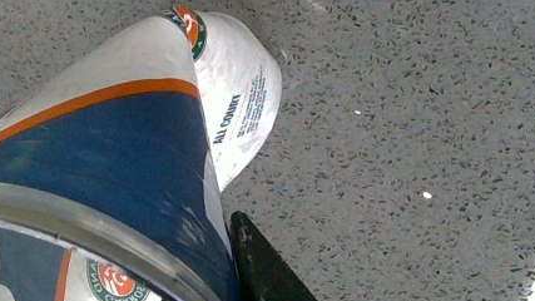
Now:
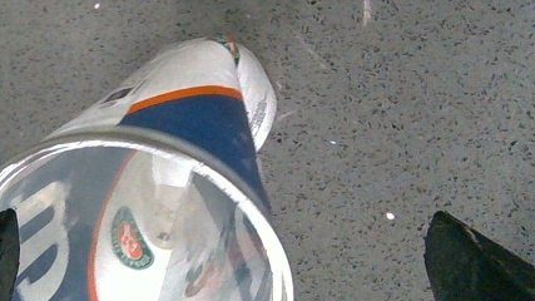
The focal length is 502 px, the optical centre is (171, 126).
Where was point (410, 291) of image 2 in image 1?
[451, 279]
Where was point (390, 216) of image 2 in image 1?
[427, 195]
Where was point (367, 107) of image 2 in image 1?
[399, 68]
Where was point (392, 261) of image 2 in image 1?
[430, 246]
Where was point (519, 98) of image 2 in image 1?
out of view
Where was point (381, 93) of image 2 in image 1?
[415, 51]
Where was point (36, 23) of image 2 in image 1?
out of view
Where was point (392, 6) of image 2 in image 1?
out of view
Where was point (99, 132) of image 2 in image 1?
moved
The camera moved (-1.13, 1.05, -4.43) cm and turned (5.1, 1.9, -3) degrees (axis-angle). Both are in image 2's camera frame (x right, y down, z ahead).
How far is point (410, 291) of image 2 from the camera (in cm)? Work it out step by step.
Match in image 1: (451, 279)
Lens distortion: small
With the camera's turn undone = (451, 279) rotated by (-5.1, -1.9, 3) degrees = (429, 341)
Parallax in y = 341 − 291 = 50 px
Pixels from centre = 341 − 126 = 215 px
Depth = (focal length × move down − pixels from centre × move ahead) / parallax = (502 × 1.05 − 215 × (-4.43)) / 50 = (527.1 − (-952.45)) / 50 = 1479.55 / 50 = 29.6 cm
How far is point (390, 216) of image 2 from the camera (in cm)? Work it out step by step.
Match in image 1: (427, 195)
Lens distortion: small
With the camera's turn undone = (427, 195) rotated by (-5.1, -1.9, 3) degrees = (405, 253)
Parallax in y = 253 − 216 = 37 px
Pixels from centre = 253 − 126 = 127 px
Depth = (focal length × move down − pixels from centre × move ahead) / parallax = (502 × 1.05 − 127 × (-4.43)) / 37 = (527.1 − (-562.61)) / 37 = 1089.71 / 37 = 29.5 cm
